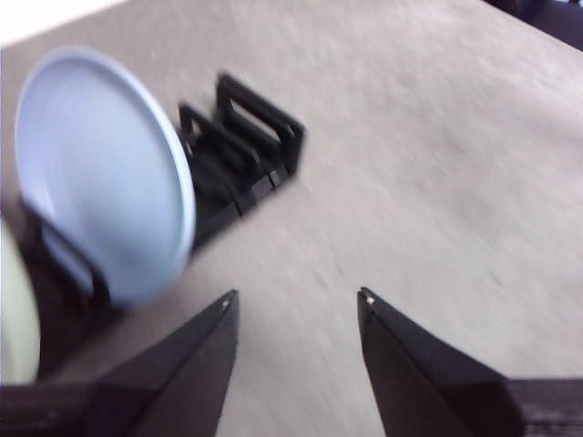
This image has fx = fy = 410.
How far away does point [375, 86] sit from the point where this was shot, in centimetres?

59.1cm

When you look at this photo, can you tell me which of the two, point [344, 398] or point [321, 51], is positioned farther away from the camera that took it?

point [321, 51]

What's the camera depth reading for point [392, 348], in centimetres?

9.8cm

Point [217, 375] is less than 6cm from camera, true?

nope

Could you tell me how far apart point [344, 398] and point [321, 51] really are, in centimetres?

48.8cm

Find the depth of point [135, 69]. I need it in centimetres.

54.9cm

